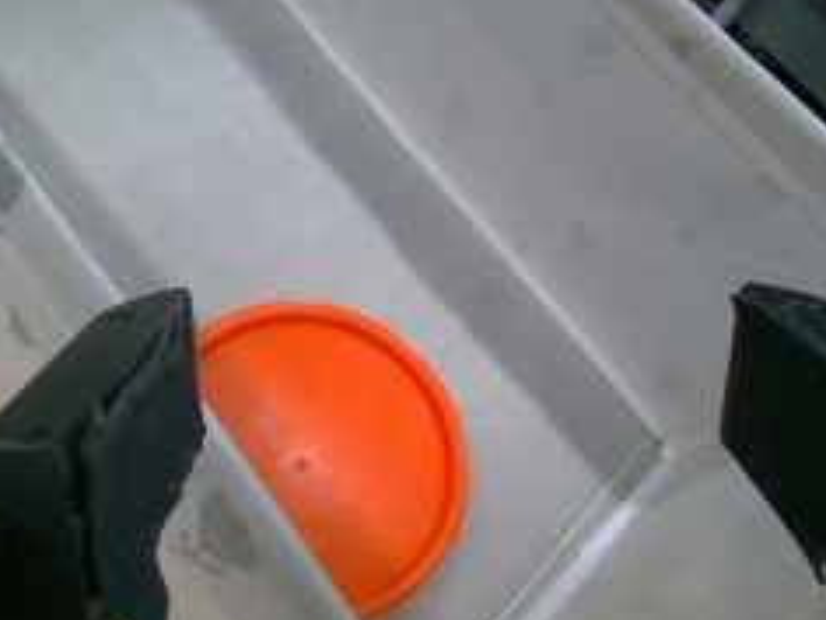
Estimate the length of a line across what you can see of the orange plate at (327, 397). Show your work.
Actual span ≈ 13.1 cm
Edge pixels: (263, 306), (439, 556)
Span in pixels = √((439 − 263)² + (556 − 306)²) = 306 px
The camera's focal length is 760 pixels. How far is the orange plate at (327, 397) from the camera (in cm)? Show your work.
Distance = focal length × actual span / span in pixels = 760 × 13.1 / 306 = 32.5 cm
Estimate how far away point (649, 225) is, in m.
0.385
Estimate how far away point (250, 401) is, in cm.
32.4
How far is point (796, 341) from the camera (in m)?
0.083
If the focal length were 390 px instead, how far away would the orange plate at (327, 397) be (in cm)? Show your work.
Distance = focal length × actual span / span in pixels = 390 × 13.1 / 306 = 16.7 cm
